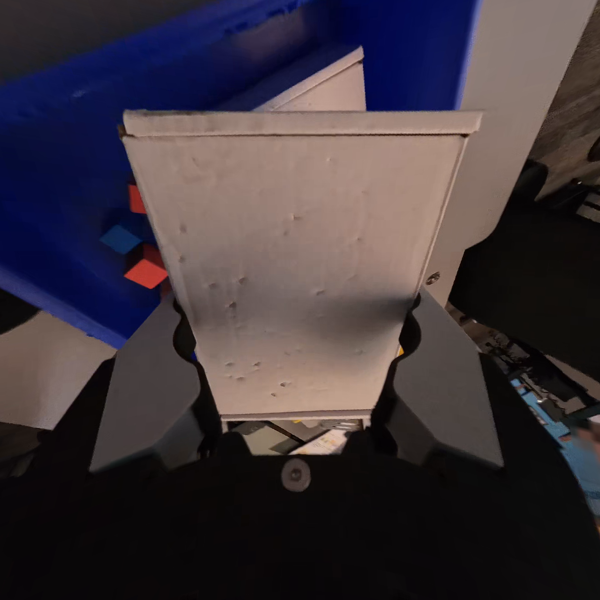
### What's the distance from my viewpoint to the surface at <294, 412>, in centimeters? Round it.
Roughly 16 centimeters.

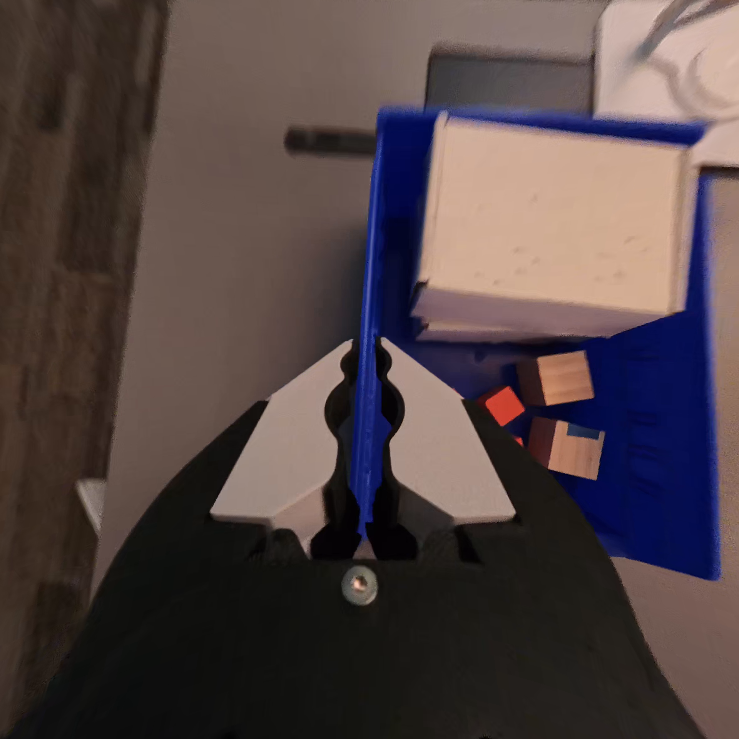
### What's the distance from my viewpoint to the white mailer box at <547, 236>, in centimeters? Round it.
Roughly 19 centimeters.

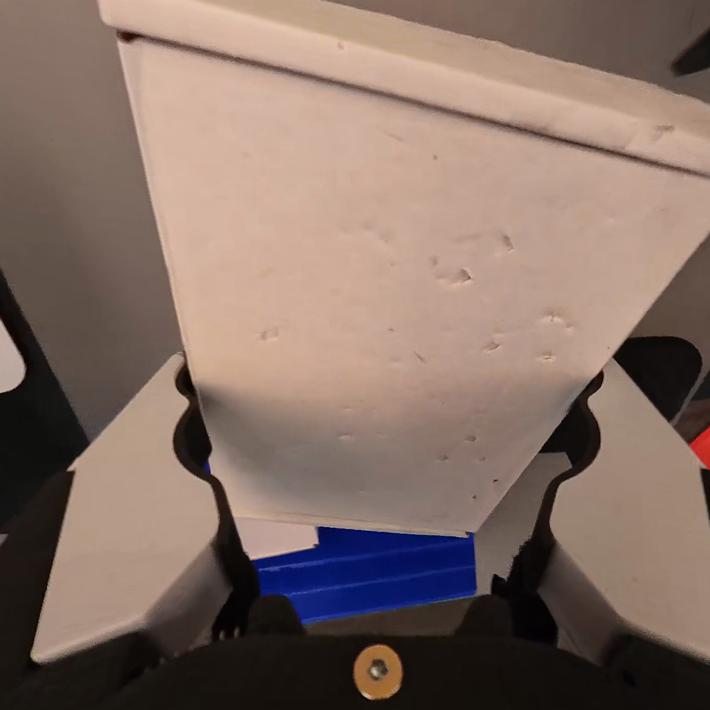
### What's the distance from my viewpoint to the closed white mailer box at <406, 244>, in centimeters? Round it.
Roughly 8 centimeters.

